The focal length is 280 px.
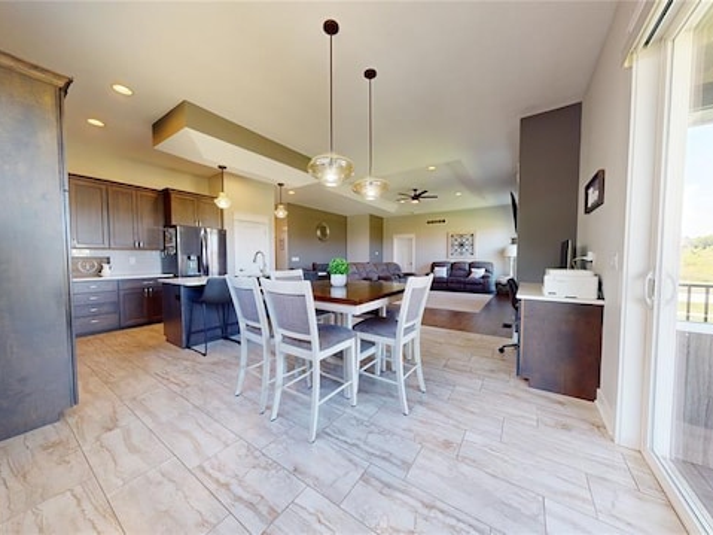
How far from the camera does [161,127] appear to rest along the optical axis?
10.5 ft

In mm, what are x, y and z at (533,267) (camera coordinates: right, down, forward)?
(2011, 0, 3235)

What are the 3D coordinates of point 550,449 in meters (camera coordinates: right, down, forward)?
(1.06, 1.00, 1.56)

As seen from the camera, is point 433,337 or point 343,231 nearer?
point 433,337

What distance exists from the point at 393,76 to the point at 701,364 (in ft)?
9.03

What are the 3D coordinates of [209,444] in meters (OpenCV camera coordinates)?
(-0.84, 1.01, 1.60)

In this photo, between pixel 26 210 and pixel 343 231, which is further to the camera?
pixel 343 231

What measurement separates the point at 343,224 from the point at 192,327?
7250 millimetres

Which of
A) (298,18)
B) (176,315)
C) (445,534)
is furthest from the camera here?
(176,315)

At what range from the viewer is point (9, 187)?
5.18 feet

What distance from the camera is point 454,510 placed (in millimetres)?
1190

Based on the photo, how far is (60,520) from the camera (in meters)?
1.14

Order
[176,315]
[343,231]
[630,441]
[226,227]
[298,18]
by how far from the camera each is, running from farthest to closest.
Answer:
[343,231] → [226,227] → [176,315] → [298,18] → [630,441]

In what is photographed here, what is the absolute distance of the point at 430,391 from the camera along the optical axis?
221cm

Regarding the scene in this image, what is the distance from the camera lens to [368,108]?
9.87 feet

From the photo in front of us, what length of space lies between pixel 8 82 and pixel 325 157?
192 centimetres

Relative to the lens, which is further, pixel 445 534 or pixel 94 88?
pixel 94 88

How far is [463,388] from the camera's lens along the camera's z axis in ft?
7.42

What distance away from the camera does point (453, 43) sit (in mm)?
2123

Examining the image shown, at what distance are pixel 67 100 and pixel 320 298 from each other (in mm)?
3317

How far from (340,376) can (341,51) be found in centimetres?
265

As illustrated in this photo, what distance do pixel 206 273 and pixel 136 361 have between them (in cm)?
200

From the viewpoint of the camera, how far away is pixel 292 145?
397cm
